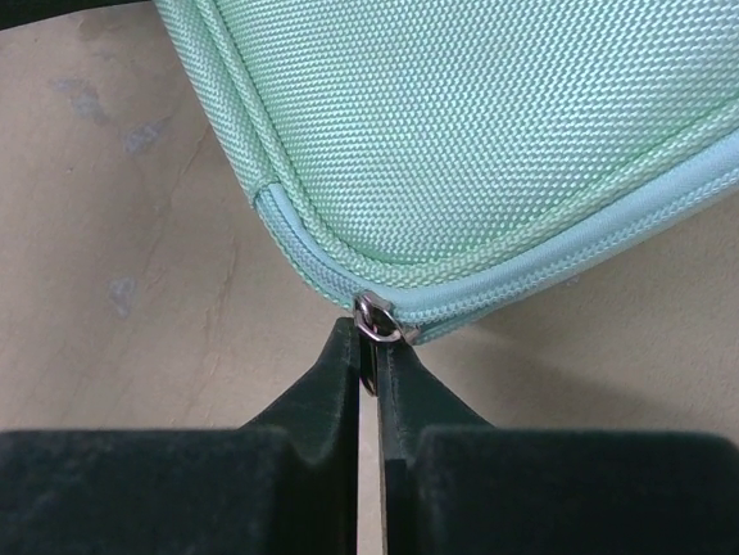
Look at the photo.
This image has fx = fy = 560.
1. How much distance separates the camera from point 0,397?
roughly 27 centimeters
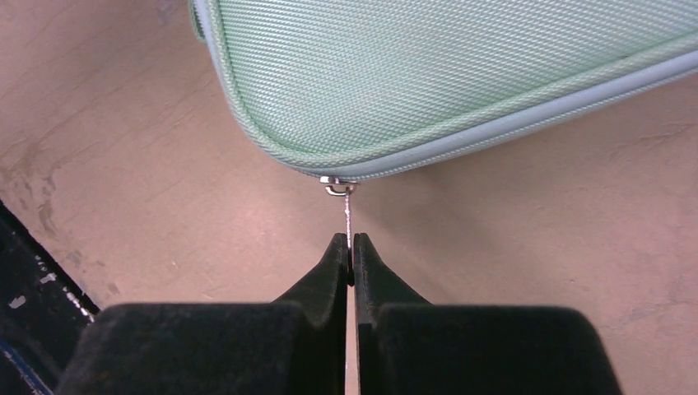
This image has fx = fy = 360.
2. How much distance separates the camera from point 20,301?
roughly 25 centimeters
